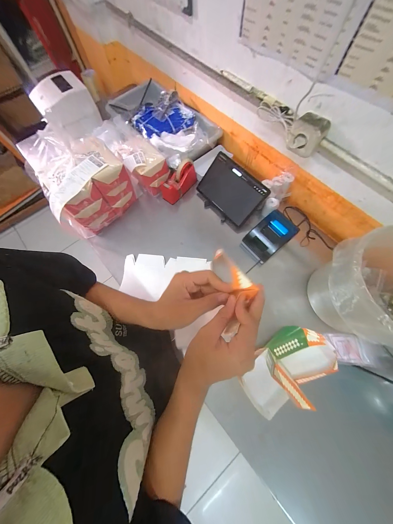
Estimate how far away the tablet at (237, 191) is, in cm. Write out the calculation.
Opposite edges: (205, 173), (254, 212)
True size ≈ 23.7 cm
Apparent size = √((254 − 205)² + (212 − 173)²) = 63 px
Focal length ≈ 180 px
Distance from the camera = focal length × true size ÷ apparent size = 180 × 23.7 ÷ 63 = 67.7 cm
